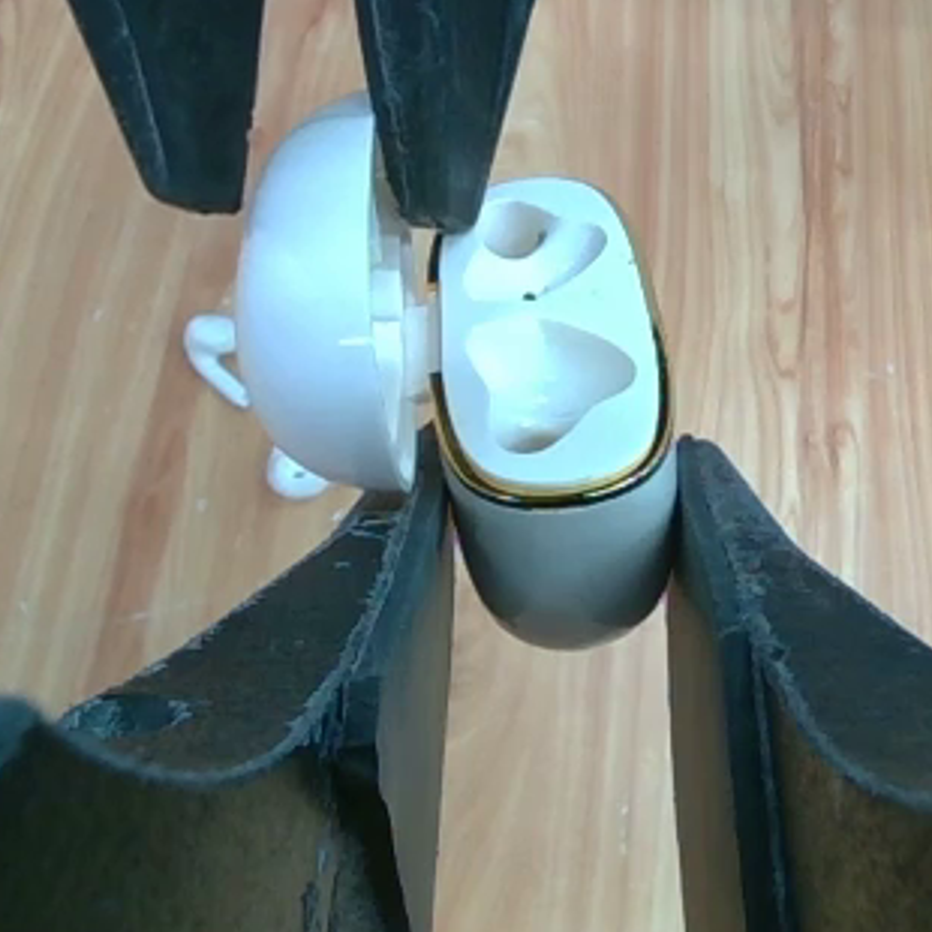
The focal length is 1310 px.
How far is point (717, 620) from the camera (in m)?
0.100
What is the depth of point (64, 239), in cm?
42.9
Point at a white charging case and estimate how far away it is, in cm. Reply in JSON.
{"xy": [506, 329], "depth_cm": 12.6}
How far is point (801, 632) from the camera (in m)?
0.095
